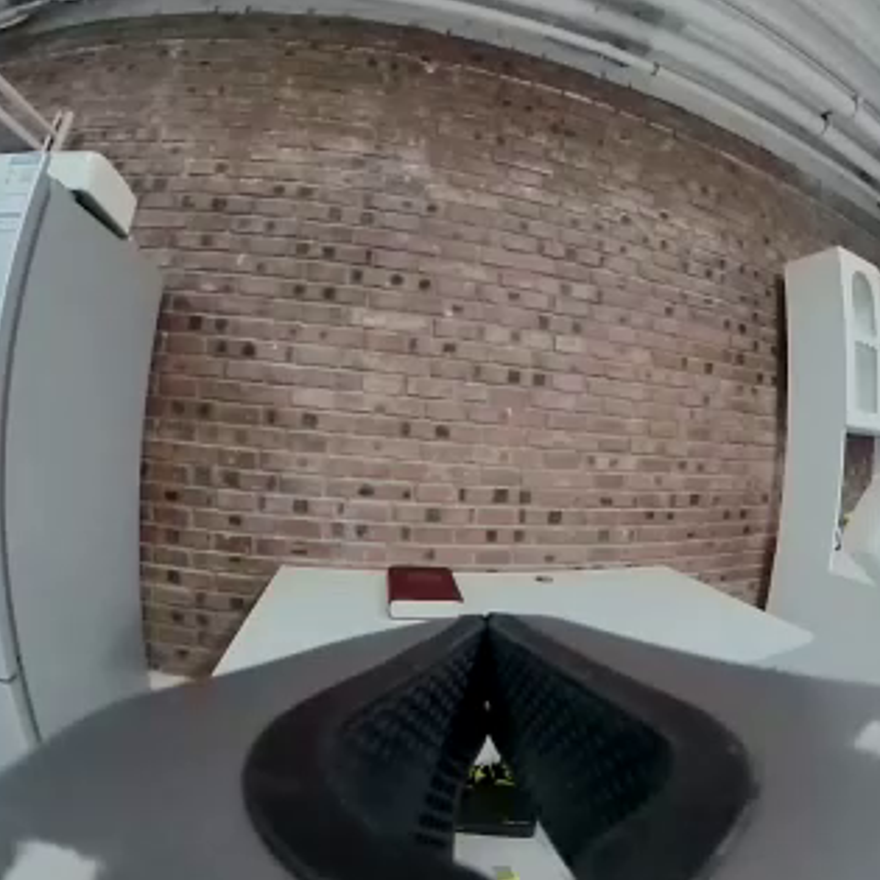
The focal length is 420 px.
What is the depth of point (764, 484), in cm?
152.6
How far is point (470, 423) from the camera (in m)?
1.206
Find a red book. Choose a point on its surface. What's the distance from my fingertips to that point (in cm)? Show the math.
Where the fingertips would meet: at (522, 608), depth ≈ 11.0 cm
Red book: at (414, 590), depth ≈ 90.8 cm
Ahead = object depth - fingertip depth = 90.8 - 11.0 = 79.8 cm
Right of the fingertips ≈ -18.7 cm
Down from the fingertips ≈ 34.8 cm
Total distance = √(ahead² + right² + down²) = √(79.8² + (-18.7)² + 34.8²) = 89.0 cm
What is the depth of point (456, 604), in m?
0.876
